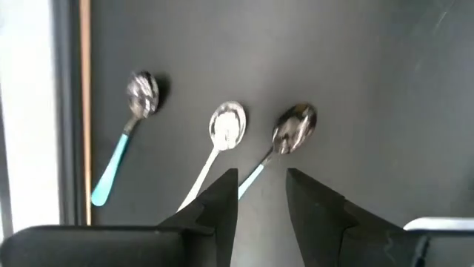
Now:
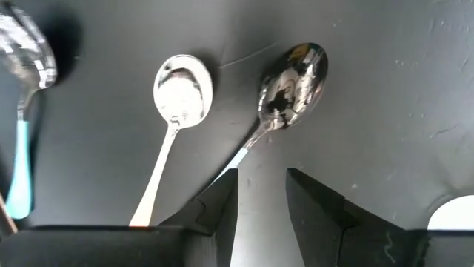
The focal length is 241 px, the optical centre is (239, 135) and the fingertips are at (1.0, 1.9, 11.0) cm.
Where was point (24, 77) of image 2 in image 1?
[136, 110]
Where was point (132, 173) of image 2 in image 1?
[183, 178]
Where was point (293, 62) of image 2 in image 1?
[296, 113]
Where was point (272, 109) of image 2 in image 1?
[281, 141]
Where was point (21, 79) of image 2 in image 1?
[134, 111]
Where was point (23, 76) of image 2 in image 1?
[136, 109]
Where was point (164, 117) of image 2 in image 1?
[212, 141]
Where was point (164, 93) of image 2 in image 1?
[217, 124]
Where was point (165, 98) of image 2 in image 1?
[217, 127]
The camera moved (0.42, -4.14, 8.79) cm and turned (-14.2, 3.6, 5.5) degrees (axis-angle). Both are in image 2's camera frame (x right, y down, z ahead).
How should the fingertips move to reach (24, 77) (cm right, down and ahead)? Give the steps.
Same point in image 1: (136, 110)
Lens distortion: small
Without the rotation = (136, 110) rotated by (14.2, -3.6, -5.5) degrees = (106, 57)
Disparity in x = 106 - 24 = 82 px
Pixels from centre = 106 - 239 = -133 px
Depth = (focal length * move right - pixels from centre * move ahead) / disparity = (241 * 0.42 - (-133) * 8.79) / 82 = (101.22 - (-1169.07)) / 82 = 1270.29 / 82 = 15.5 cm
Right of the camera ~ -14.0 cm
Down from the camera ~ -3.8 cm
From the fingertips = (right, down, depth) - fingertips = (-14.0, -3.8, 15.5) - (1.0, 1.9, 11.0) = (-15.0, -5.7, 4.5) cm
Would closing now pinch that exact spot? no
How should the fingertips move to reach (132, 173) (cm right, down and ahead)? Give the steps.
Same point in image 1: (183, 178)
Lens distortion: small
Without the rotation = (183, 178) rotated by (14.2, -3.6, -5.5) degrees = (169, 124)
Disparity in y = 124 - 173 = -49 px
Pixels from centre = 124 - 135 = -11 px
Depth = (focal length * move down - pixels from centre * move ahead) / disparity = (241 * (-4.14) - (-11) * 8.79) / (-49) = (-997.74 - (-96.69)) / (-49) = -901.05 / (-49) = 18.4 cm
Right of the camera = (x - centre x) * depth / focal length = (132 - 239) * 18.4 / 241 = -8.2 cm
Down from the camera = (y - centre y) * depth / focal length = (173 - 135) * 18.4 / 241 = 2.9 cm
From the fingertips = (right, down, depth) - fingertips = (-8.2, 2.9, 18.4) - (1.0, 1.9, 11.0) = (-9.2, 1.0, 7.4) cm
Would closing now pinch that exact spot? no
